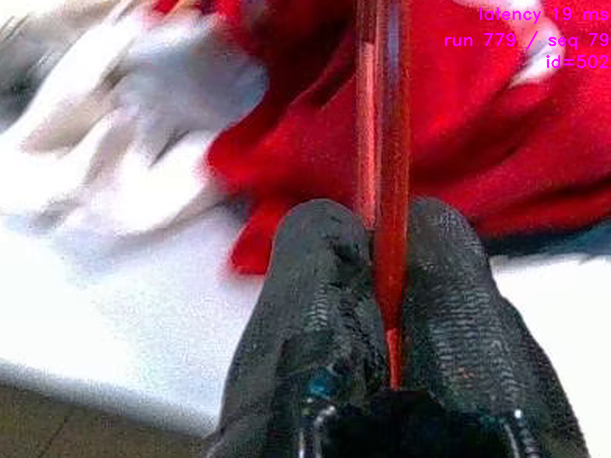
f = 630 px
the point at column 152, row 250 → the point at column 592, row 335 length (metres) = 0.206
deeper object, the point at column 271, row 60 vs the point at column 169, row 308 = point at column 271, row 60
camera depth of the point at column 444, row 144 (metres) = 0.267
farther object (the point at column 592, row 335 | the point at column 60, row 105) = point at column 60, row 105
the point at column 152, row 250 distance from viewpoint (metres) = 0.315
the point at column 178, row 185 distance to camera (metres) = 0.337
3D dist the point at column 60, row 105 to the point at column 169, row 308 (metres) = 0.131
